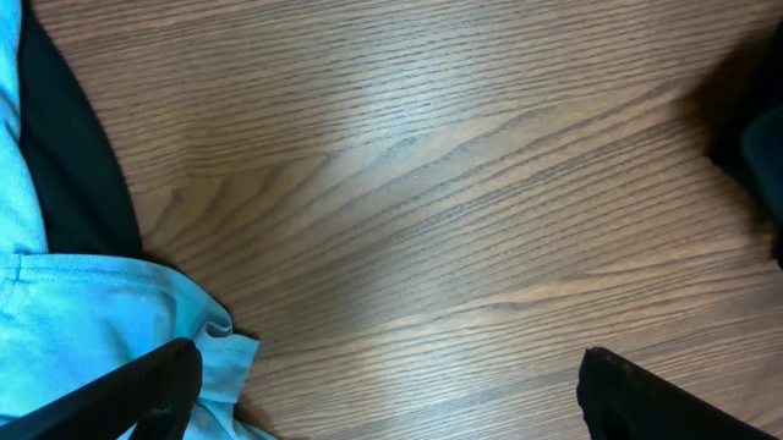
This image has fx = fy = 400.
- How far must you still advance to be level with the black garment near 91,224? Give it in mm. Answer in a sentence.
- The fingertips would draw level with the black garment near 91,224 after a forward move of 127 mm.
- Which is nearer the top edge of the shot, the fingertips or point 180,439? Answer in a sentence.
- The fingertips are nearer the top of the shot than point 180,439.
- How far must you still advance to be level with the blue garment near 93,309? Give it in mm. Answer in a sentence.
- The fingertips would draw level with the blue garment near 93,309 after a forward move of 103 mm.
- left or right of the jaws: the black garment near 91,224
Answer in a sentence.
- Aligning the TCP with the black garment near 91,224 requires a shift to the left.
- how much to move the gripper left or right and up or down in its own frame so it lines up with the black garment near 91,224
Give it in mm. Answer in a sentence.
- Aligning the claw with the black garment near 91,224 in the gripper frame takes 170 mm to the left and 27 mm down.
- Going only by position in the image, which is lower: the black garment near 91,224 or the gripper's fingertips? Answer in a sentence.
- The gripper's fingertips are lower in the image.
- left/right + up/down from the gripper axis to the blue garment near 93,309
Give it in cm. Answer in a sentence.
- The in-plane displacement from the gripper axis to the blue garment near 93,309 amounts to 16.6 cm to the left and 6.8 cm down.
